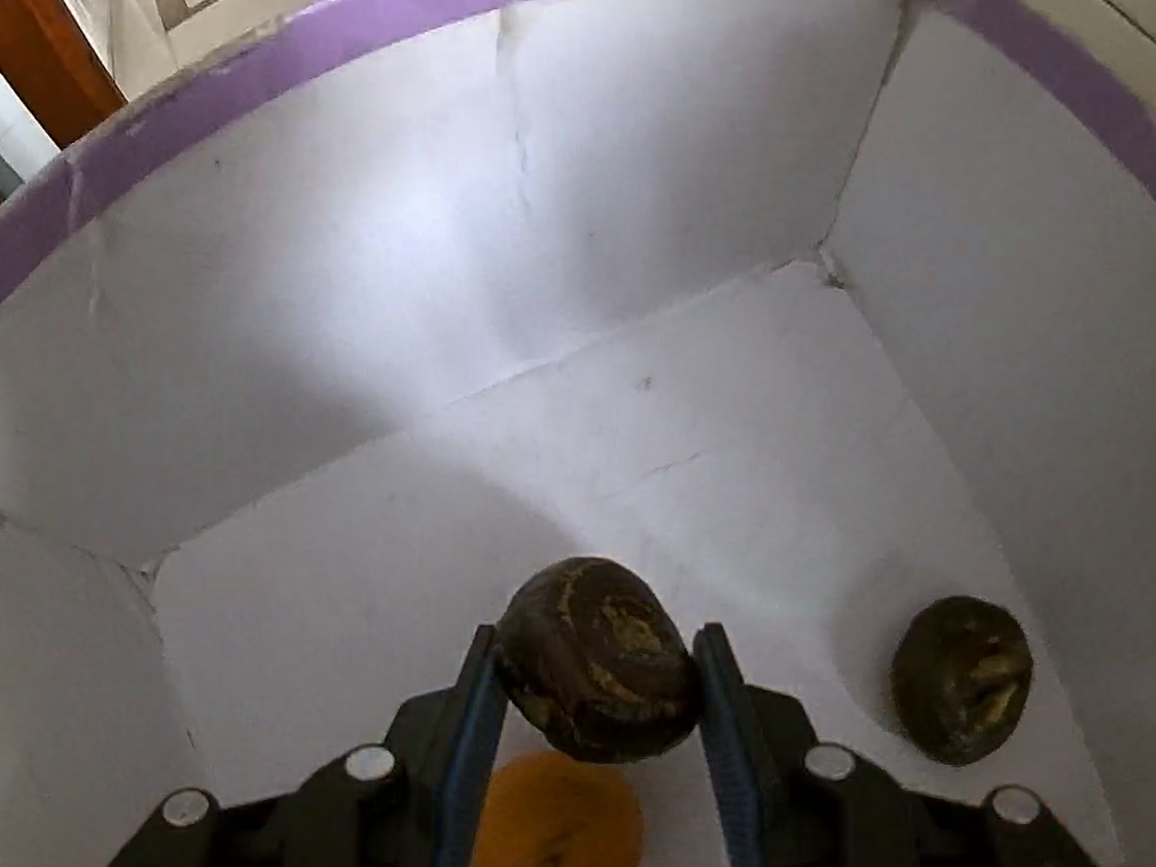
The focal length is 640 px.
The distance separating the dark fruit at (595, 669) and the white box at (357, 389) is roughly 9.9 cm.
